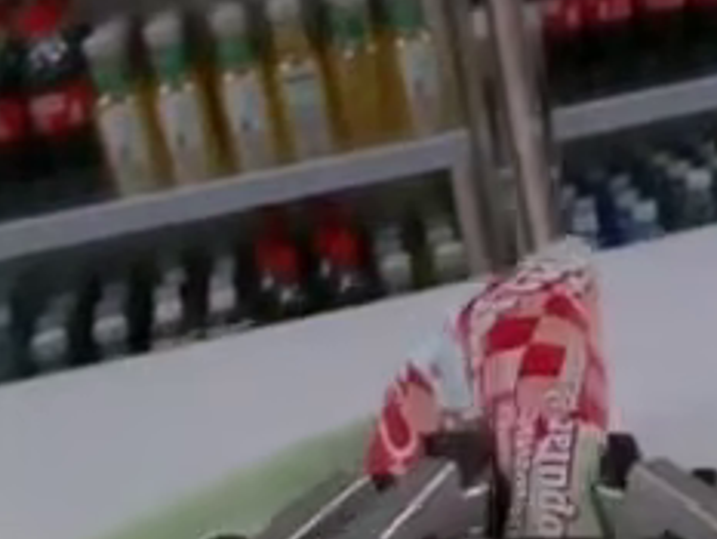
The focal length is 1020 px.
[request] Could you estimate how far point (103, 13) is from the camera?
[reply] Its depth is about 1.462 meters.
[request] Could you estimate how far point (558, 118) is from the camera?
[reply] Its depth is about 1.246 meters.
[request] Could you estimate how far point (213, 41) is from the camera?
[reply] Its depth is about 1.243 meters.
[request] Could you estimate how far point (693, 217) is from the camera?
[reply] Its depth is about 1.297 meters.
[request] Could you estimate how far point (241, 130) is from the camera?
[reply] Its depth is about 1.236 meters.
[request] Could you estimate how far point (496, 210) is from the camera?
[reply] Its depth is about 1.241 meters.
